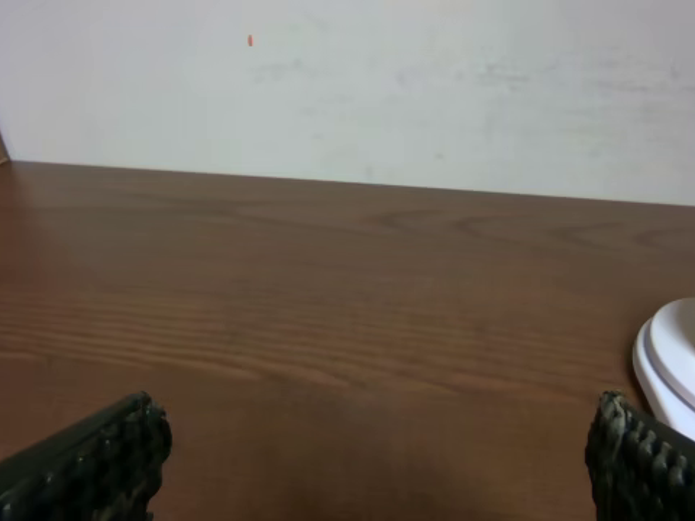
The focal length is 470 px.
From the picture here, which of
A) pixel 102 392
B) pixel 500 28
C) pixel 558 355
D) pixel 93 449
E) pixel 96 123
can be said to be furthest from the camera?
pixel 96 123

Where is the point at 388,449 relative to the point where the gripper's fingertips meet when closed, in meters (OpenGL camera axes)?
(0.018, -0.078, -0.182)

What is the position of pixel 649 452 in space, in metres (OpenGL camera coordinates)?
(0.053, -0.034, -0.077)

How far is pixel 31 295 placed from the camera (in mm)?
408

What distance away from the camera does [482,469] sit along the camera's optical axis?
0.264 metres

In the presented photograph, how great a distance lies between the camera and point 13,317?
1.258ft

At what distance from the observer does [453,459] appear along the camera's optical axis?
0.885ft

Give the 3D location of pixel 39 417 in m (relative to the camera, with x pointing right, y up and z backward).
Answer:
(-0.187, -0.096, -0.301)

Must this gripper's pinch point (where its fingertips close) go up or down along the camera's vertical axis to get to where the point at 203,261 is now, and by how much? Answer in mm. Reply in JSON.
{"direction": "up", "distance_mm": 33}

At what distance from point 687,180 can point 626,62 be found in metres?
0.174

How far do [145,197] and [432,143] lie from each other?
35.2 centimetres

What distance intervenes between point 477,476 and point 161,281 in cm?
30.7

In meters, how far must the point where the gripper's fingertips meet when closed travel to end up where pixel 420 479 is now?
0.190

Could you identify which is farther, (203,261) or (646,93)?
(646,93)

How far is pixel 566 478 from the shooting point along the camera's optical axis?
0.842 feet

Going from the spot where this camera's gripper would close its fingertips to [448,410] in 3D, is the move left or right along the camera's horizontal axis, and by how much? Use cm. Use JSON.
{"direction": "right", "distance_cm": 5.9}

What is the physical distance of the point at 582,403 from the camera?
0.303 m

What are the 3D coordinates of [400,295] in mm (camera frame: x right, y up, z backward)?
(47, -31, -407)

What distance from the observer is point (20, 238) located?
49.2cm

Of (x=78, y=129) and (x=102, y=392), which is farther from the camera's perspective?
(x=78, y=129)

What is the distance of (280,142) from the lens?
60.9 cm

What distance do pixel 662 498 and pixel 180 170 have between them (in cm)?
65.9

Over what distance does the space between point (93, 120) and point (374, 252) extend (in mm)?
426

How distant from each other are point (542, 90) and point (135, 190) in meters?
0.501

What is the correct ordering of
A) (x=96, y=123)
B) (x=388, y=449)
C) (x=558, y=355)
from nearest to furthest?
(x=388, y=449), (x=558, y=355), (x=96, y=123)

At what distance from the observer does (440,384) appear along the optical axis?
31.9cm
